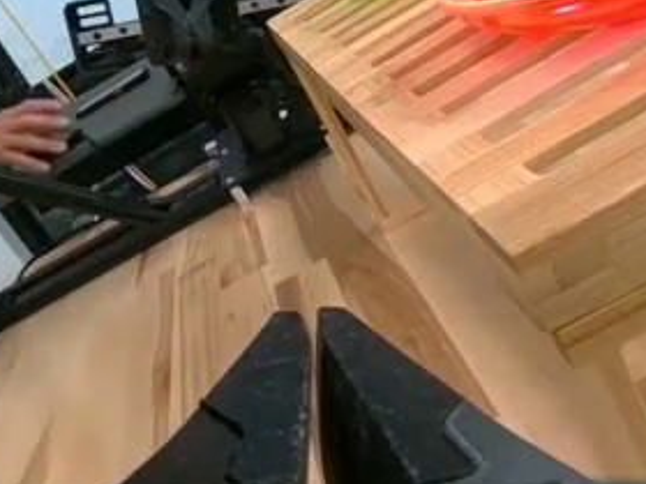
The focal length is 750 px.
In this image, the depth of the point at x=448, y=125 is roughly 0.19 m.
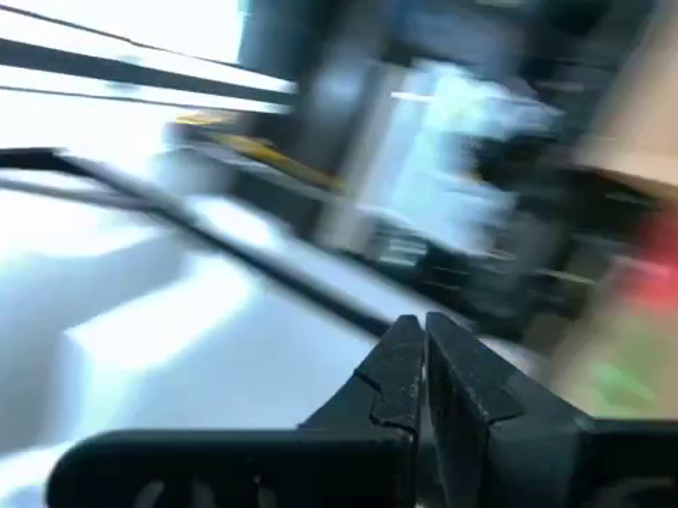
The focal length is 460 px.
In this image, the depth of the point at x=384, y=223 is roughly 3.85 m.
